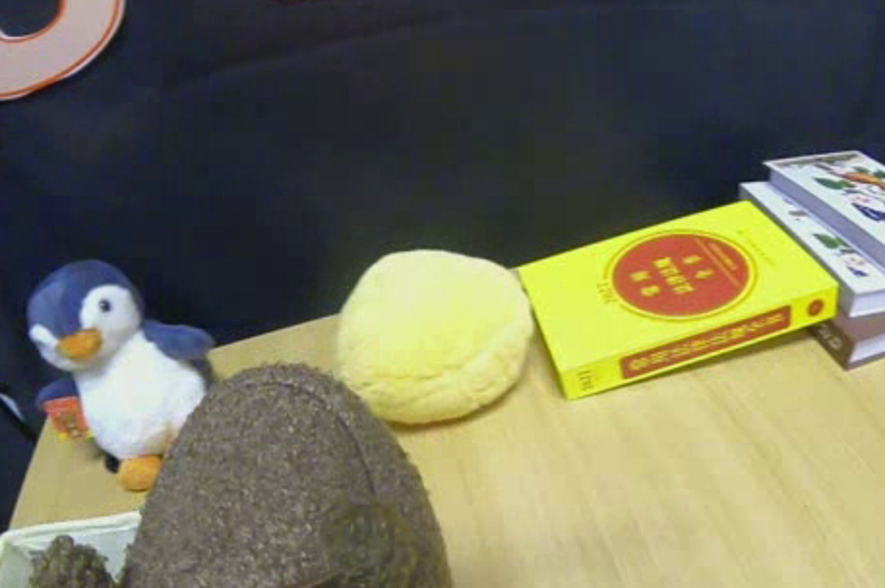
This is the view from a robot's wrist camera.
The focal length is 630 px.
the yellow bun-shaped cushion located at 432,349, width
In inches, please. 6.1 in
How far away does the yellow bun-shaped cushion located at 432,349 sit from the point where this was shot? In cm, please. 48.2 cm
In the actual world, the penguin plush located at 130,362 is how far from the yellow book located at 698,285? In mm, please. 509 mm
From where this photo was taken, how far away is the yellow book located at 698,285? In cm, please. 53.3 cm
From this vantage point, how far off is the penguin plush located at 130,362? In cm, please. 51.0 cm
